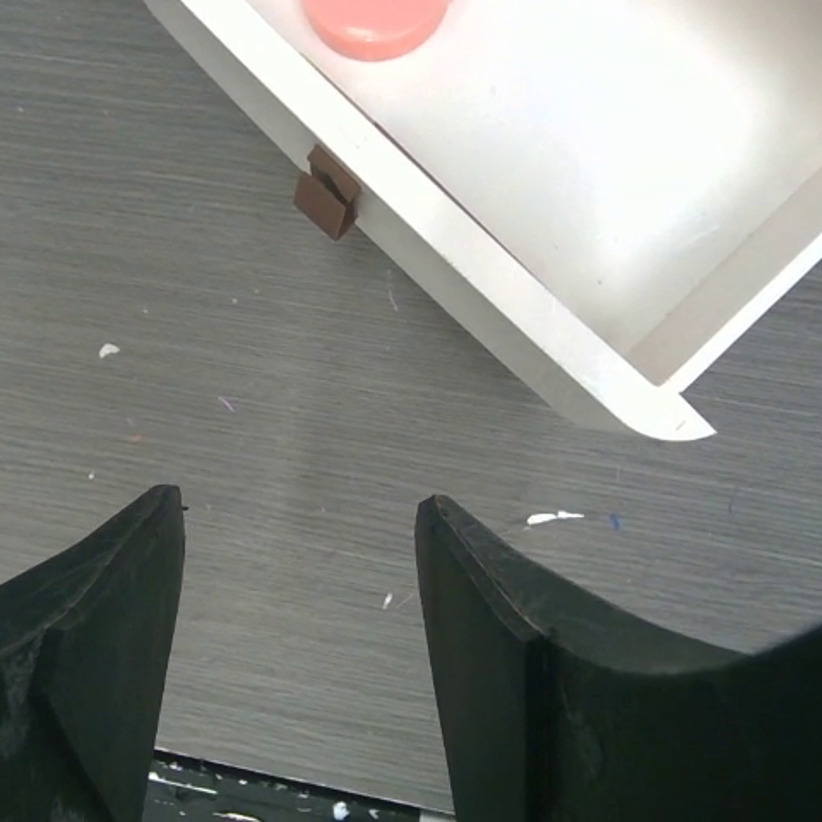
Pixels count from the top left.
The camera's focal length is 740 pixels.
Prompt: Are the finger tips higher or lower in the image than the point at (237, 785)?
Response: higher

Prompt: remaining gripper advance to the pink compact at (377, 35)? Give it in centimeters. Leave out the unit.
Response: 19.6

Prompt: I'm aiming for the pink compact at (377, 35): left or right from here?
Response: right

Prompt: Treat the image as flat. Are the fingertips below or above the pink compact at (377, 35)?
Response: below

